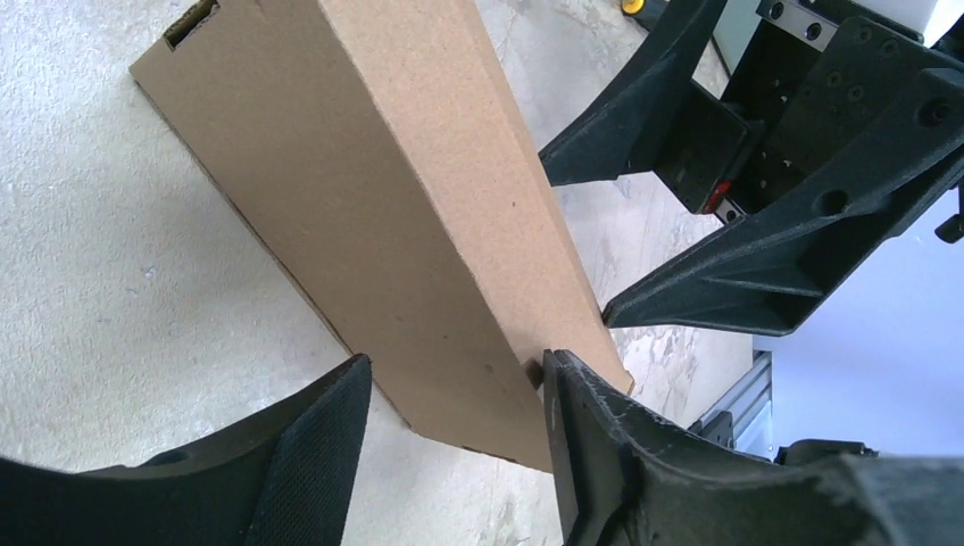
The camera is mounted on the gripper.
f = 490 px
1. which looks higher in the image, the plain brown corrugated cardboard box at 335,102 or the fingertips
the plain brown corrugated cardboard box at 335,102
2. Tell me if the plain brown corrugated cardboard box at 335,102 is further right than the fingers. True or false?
false
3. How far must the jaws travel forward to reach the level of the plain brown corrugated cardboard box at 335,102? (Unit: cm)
2.3 cm
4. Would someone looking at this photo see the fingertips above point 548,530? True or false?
true
